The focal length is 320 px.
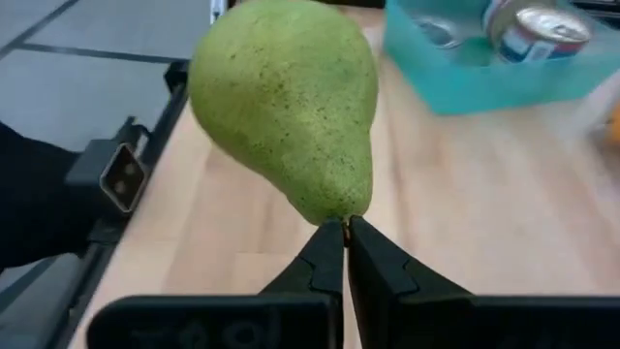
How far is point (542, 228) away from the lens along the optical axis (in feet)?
0.90

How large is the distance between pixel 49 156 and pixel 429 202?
2.057ft

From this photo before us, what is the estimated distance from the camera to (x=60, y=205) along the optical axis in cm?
51.8

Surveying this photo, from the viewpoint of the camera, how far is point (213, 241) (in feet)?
0.80

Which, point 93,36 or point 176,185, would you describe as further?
point 93,36

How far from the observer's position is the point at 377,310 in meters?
0.07

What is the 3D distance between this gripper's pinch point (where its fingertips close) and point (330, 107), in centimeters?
4.5

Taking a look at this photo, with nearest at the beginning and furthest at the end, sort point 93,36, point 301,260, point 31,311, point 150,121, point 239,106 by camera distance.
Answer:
point 301,260 → point 239,106 → point 150,121 → point 31,311 → point 93,36

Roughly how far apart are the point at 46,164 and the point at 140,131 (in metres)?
0.38

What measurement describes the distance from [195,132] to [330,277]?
11.44 inches

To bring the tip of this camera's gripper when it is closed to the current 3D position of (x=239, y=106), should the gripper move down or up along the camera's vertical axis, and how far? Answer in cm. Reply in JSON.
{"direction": "up", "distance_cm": 4.5}

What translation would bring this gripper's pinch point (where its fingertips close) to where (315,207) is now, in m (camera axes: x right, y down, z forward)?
(-0.009, -0.007, 0.003)

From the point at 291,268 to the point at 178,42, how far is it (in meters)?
2.12

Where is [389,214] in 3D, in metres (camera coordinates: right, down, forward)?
(0.067, 0.033, 0.272)

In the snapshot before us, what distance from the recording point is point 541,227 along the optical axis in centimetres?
27.5

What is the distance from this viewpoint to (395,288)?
60 mm

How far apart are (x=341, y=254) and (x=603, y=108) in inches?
19.49

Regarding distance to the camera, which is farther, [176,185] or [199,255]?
[176,185]

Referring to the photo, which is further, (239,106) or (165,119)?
(165,119)

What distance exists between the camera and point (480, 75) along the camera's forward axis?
0.33 metres

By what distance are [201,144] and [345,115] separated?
22.5cm

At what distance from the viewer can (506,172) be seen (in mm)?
314

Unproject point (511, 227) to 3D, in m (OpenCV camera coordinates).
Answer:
(0.173, 0.044, 0.273)

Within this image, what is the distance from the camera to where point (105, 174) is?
217mm

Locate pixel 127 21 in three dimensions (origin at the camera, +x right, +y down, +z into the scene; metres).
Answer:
(-1.166, -0.975, 1.972)

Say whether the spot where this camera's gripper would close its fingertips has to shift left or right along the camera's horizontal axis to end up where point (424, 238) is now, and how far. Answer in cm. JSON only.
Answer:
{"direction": "right", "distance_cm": 8.2}

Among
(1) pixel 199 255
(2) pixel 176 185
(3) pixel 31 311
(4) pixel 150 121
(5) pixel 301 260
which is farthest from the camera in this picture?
(3) pixel 31 311
